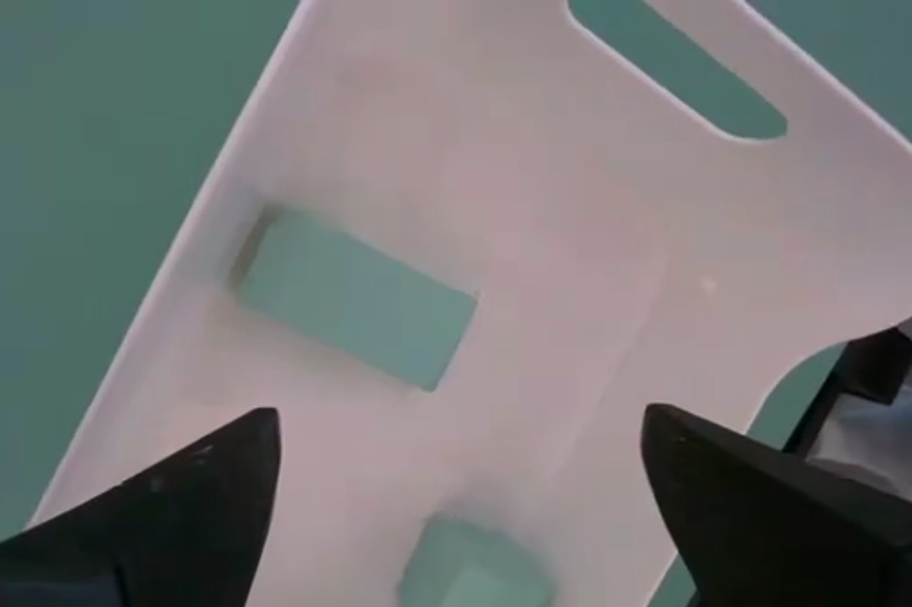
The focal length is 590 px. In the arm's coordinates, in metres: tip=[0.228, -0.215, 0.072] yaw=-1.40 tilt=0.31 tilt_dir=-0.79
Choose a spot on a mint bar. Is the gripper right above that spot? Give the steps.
Mint bar: pixel (350, 298)
Going straight down, the gripper lands at: (383, 358)
Offset right in the picture ≈ -0.009 m
Offset up in the picture ≈ 0.019 m
Picture right, in the arm's axes = (cos(yaw), sin(yaw)) = (cos(-1.40), sin(-1.40)) = (0.170, -0.985)
Picture up, in the arm's axes = (-sin(yaw), cos(yaw)) = (0.985, 0.170)
Move = offset right × picture right + offset up × picture up = -0.009 × (0.170, -0.985) + 0.019 × (0.985, 0.170) = (0.017, 0.012) m
Goal = tip + move = (0.228, -0.215) + (0.017, 0.012) = (0.245, -0.203) m
Distance to move = √(0.017² + 0.012²) = 0.021 m
Lined up (within 0.02 m)? 0.021 ≥ 0.02, so no
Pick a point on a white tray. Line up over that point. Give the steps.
White tray: pixel (584, 272)
Going straight down, the gripper lands at: (383, 358)
Offset right in the picture ≈ 0.069 m
Offset up in the picture ≈ 0.024 m
Picture right, in the arm's axes = (cos(yaw), sin(yaw)) = (cos(-1.40), sin(-1.40)) = (0.170, -0.985)
Picture up, in the arm's axes = (-sin(yaw), cos(yaw)) = (0.985, 0.170)
Move = offset right × picture right + offset up × picture up = 0.069 × (0.170, -0.985) + 0.024 × (0.985, 0.170) = (0.035, -0.064) m
Goal = tip + move = (0.228, -0.215) + (0.035, -0.064) = (0.263, -0.279) m
Distance to move = √(0.035² + (-0.064)²) = 0.073 m
Lined up already (within 0.02 m)? 0.073 ≥ 0.02, so no
